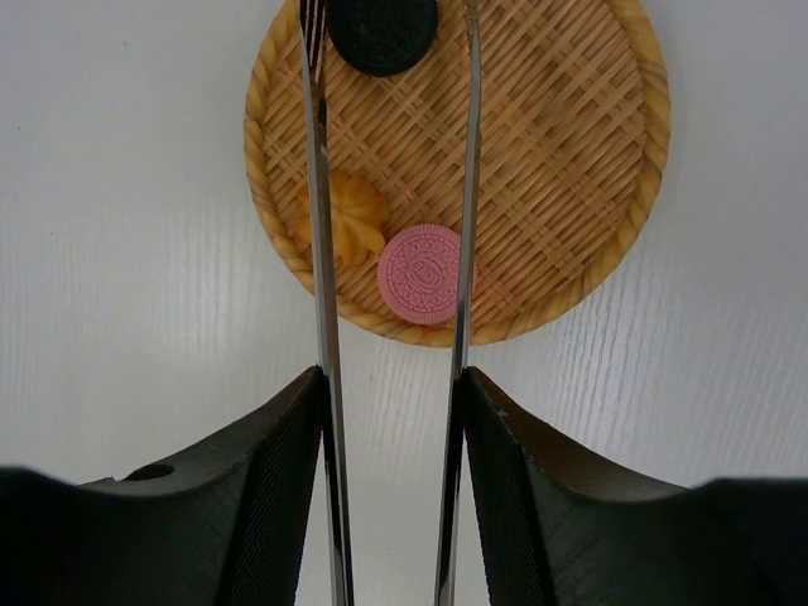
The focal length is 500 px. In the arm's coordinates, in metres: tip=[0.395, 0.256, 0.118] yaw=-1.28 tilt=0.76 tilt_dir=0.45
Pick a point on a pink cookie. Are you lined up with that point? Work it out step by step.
Pink cookie: pixel (423, 272)
Spot straight below the gripper: (418, 331)
Offset right in the picture: about 0.003 m
Offset up in the picture: about 0.026 m
Picture right, in the arm's axes = (cos(yaw), sin(yaw)) = (cos(-1.28), sin(-1.28)) = (0.287, -0.958)
Picture up, in the arm's axes = (-sin(yaw), cos(yaw)) = (0.958, 0.287)
Move = offset right * picture right + offset up * picture up = 0.003 * (0.287, -0.958) + 0.026 * (0.958, 0.287) = (0.026, 0.005) m
New position = tip + move = (0.395, 0.256) + (0.026, 0.005) = (0.421, 0.261) m
Distance to move = sqrt(0.026^2 + 0.005^2) = 0.026 m
Lined up (within 0.02 m)? 0.026 >= 0.02, so no
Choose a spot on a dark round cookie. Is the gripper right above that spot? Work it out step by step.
Dark round cookie: pixel (384, 27)
Spot straight below the gripper: (418, 331)
Offset right in the picture: about -0.014 m
Offset up in the picture: about 0.126 m
Picture right, in the arm's axes = (cos(yaw), sin(yaw)) = (cos(-1.28), sin(-1.28)) = (0.287, -0.958)
Picture up, in the arm's axes = (-sin(yaw), cos(yaw)) = (0.958, 0.287)
Move = offset right * picture right + offset up * picture up = -0.014 * (0.287, -0.958) + 0.126 * (0.958, 0.287) = (0.117, 0.050) m
New position = tip + move = (0.395, 0.256) + (0.117, 0.050) = (0.512, 0.306) m
Distance to move = sqrt(0.117^2 + 0.050^2) = 0.127 m
Lined up (within 0.02 m)? 0.127 >= 0.02, so no
